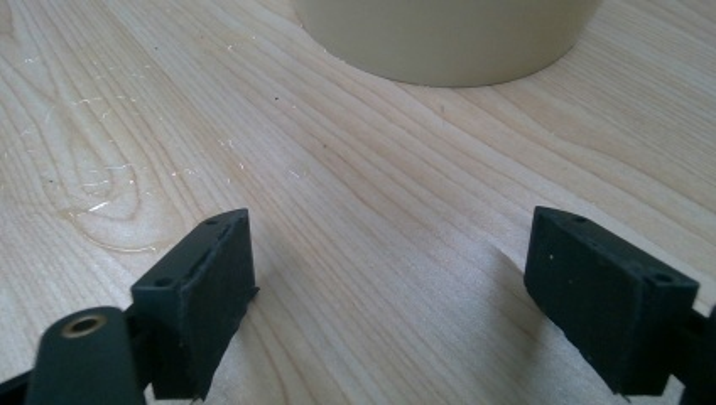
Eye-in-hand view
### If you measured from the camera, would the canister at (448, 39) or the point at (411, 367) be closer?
The point at (411, 367) is closest.

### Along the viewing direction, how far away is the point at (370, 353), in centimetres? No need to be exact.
It's 9 cm away.

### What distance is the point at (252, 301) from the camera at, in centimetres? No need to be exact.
The depth is 10 cm.

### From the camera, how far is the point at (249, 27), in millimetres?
I'd estimate 159 mm.

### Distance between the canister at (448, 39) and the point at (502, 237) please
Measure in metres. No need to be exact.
Straight line: 0.07 m.

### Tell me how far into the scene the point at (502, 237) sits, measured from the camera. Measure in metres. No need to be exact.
Close to 0.11 m.

